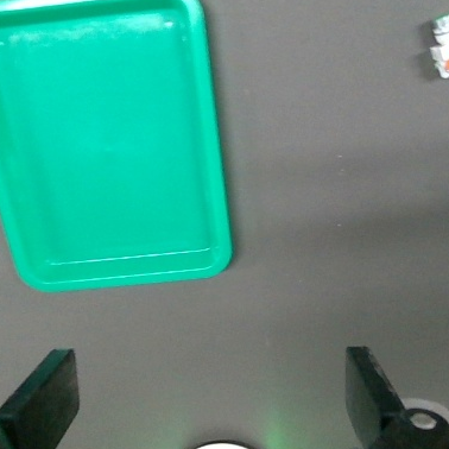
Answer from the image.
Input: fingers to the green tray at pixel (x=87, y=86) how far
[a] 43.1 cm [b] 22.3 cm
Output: [a] 43.1 cm
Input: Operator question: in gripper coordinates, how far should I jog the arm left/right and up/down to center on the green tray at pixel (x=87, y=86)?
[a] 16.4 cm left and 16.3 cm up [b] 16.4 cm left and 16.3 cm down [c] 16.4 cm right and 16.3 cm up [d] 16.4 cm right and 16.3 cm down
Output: [a] 16.4 cm left and 16.3 cm up
